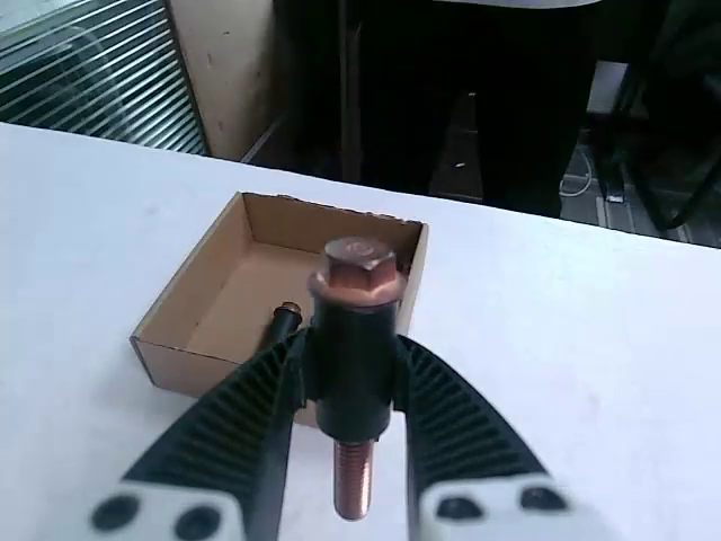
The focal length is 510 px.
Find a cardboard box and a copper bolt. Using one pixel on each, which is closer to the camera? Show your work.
Cardboard box: at (254, 259), depth ≈ 41.7 cm
Copper bolt: at (352, 457), depth ≈ 14.1 cm
Depths: 14.1 < 41.7
Closer to the camera: copper bolt
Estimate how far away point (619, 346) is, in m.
0.36
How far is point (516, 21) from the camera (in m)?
0.75
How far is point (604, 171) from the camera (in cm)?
178.5
